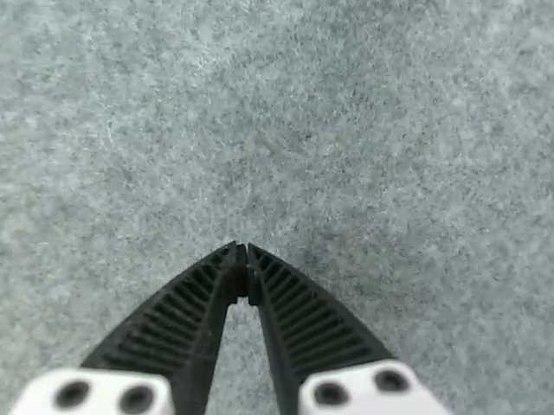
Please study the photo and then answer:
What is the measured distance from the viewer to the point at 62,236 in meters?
0.141

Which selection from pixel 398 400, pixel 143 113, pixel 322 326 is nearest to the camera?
pixel 398 400

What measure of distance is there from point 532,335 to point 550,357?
0.038 feet

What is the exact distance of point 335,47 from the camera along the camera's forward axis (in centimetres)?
14.9

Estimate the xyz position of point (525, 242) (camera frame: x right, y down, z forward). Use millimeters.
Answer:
(99, 16, 155)

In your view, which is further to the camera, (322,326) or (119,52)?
(119,52)

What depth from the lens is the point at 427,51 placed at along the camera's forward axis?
153mm

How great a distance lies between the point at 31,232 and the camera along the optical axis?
14.1cm

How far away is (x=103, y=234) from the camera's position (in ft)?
0.468

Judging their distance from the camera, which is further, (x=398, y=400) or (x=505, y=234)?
(x=505, y=234)

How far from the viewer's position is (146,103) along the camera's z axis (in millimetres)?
143

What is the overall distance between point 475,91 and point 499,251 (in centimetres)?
6.4

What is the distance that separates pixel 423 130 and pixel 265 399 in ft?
0.390

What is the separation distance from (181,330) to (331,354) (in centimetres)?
3.5

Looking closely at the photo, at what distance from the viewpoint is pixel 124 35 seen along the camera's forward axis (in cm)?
14.3

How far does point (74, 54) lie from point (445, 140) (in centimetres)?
14.2

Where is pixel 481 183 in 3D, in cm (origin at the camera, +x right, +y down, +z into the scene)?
(8.2, -0.7, 15.5)

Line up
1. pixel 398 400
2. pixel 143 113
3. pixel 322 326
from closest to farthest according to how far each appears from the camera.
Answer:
pixel 398 400, pixel 322 326, pixel 143 113

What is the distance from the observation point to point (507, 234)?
155mm

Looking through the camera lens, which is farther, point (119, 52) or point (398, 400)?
point (119, 52)

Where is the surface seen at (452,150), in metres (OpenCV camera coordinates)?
(0.071, -0.020, 0.155)

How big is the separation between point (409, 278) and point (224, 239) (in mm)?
73

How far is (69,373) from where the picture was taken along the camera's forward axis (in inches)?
2.99
